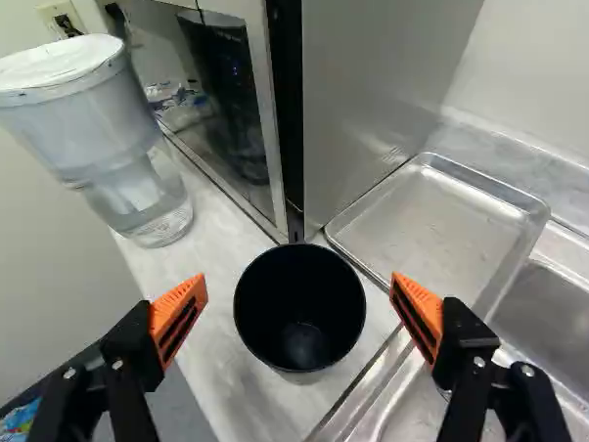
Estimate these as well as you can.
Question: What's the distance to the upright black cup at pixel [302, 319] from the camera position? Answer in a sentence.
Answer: I'd estimate 29 cm.

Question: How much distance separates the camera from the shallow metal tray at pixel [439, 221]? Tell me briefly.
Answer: Around 40 cm.

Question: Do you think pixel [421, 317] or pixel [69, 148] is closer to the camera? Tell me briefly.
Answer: Pixel [421, 317].

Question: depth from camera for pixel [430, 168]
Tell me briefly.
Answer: Depth: 49 cm.

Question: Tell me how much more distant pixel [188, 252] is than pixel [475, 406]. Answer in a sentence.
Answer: Pixel [188, 252] sits 29 cm further back.

